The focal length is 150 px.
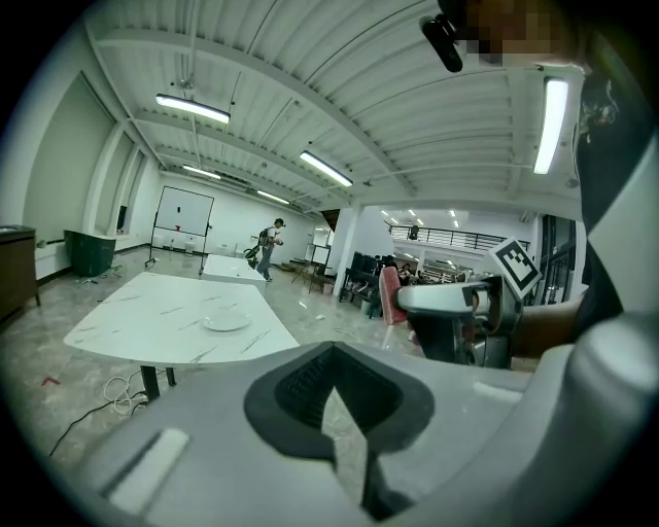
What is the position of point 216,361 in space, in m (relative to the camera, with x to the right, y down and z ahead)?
(-0.297, 0.258, 0.311)

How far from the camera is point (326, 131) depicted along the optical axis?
6.619 ft

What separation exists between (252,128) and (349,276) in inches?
151.71

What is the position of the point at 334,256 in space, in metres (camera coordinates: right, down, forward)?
(0.117, -0.207, 4.925)

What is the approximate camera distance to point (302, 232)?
5273mm

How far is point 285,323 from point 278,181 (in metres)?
4.346

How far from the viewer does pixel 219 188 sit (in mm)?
4316

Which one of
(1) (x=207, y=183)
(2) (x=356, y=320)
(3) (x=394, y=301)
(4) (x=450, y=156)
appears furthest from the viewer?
(1) (x=207, y=183)

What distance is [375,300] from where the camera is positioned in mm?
3223

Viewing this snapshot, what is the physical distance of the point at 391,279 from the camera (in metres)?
0.168

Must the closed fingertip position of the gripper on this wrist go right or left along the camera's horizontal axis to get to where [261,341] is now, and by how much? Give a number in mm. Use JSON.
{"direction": "left", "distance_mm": 241}

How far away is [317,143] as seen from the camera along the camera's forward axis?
238.2cm

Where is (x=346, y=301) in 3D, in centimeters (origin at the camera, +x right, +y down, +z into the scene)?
(42.3, 100.1, 401.9)

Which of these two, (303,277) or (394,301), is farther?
(303,277)

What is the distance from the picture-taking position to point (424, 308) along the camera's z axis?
0.452 ft

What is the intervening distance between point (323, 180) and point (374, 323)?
3642 millimetres

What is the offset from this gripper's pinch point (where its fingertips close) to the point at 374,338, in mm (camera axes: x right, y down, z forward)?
(687, 1137, 2168)

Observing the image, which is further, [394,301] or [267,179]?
[267,179]

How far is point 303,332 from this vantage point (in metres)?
1.972

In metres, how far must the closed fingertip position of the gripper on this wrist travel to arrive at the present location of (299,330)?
2.131

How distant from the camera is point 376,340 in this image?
2222 mm

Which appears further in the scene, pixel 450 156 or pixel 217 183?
pixel 217 183

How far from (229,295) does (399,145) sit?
2.822 meters

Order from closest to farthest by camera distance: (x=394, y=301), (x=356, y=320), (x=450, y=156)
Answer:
(x=394, y=301) → (x=450, y=156) → (x=356, y=320)

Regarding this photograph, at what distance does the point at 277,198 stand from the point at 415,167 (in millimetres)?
4260

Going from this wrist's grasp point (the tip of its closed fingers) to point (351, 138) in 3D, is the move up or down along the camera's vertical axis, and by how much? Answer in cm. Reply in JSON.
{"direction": "up", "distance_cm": 182.5}

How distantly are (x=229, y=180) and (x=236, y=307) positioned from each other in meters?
5.525
